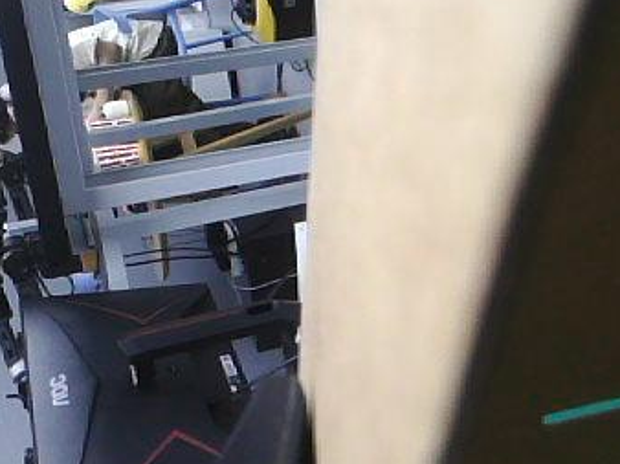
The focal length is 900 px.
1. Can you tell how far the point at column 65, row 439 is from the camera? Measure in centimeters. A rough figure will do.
Approximately 148 centimeters.
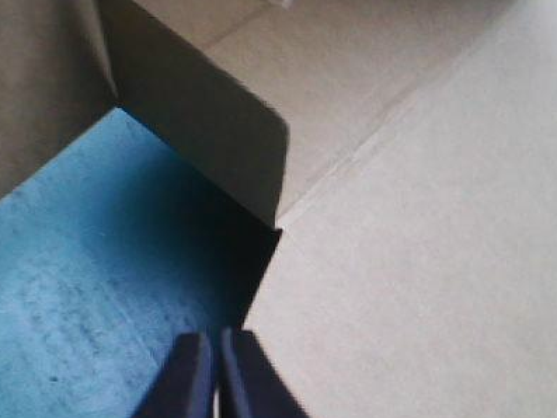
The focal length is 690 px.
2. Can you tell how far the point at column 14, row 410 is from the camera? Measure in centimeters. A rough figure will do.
Approximately 31 centimeters.
